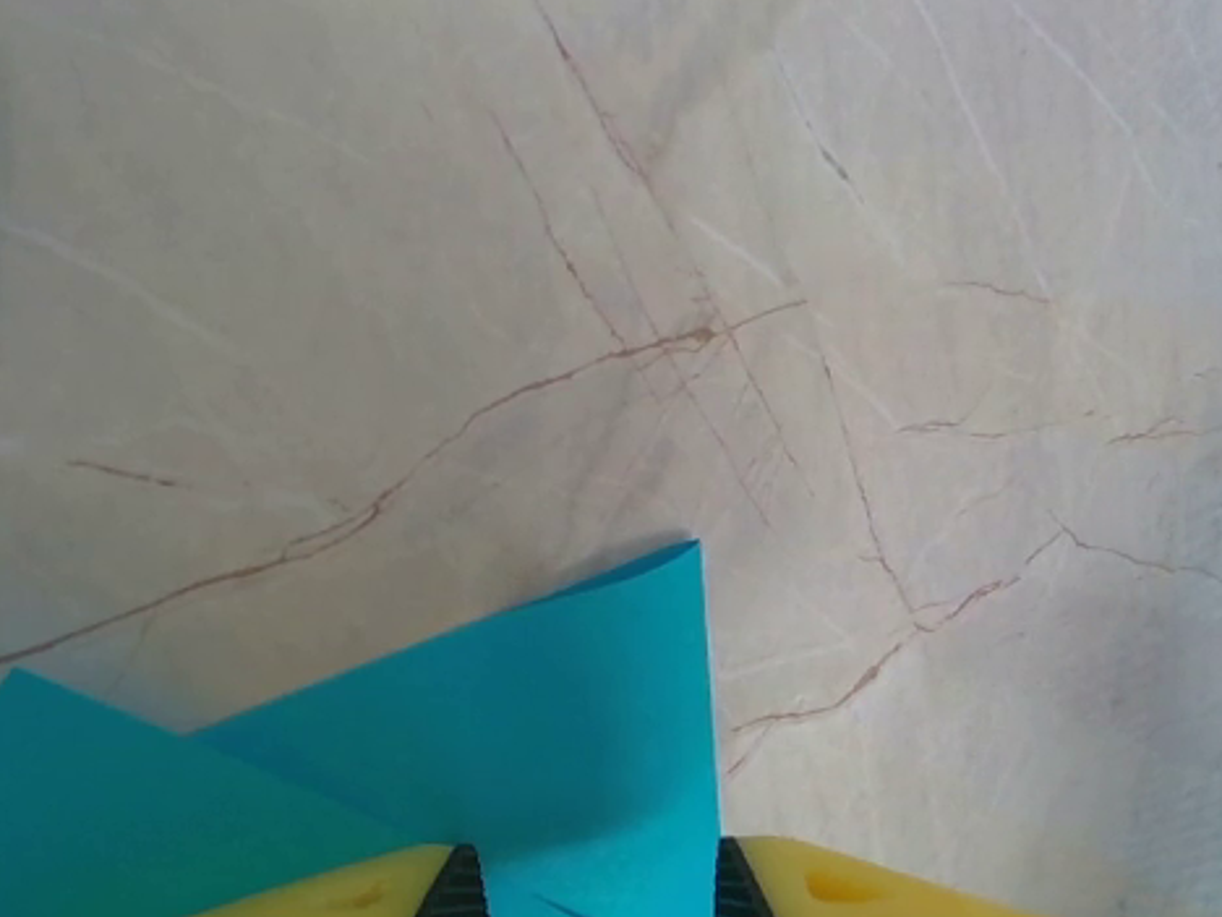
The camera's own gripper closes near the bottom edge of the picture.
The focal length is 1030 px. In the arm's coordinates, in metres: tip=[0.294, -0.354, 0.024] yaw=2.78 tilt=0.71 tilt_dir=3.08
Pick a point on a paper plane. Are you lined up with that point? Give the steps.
Paper plane: pixel (544, 772)
Spot straight below the gripper: (544, 855)
Offset right in the image ~ 0.001 m
Offset up in the image ~ 0.009 m
Image right, in the arm's axes = (cos(yaw), sin(yaw)) = (cos(2.78), sin(2.78)) = (-0.935, 0.354)
Image up, in the arm's axes = (-sin(yaw), cos(yaw)) = (-0.354, -0.935)
Move = offset right * image right + offset up * image up = 0.001 * (-0.935, 0.354) + 0.009 * (-0.354, -0.935) = (-0.004, -0.008) m
Target = tip + move = (0.294, -0.354) + (-0.004, -0.008) = (0.290, -0.362) m
Length of the move = sqrt((-0.004)**2 + (-0.008)**2) = 0.009 m
Lined up (within 0.02 m)? 0.009 < 0.02, so yes
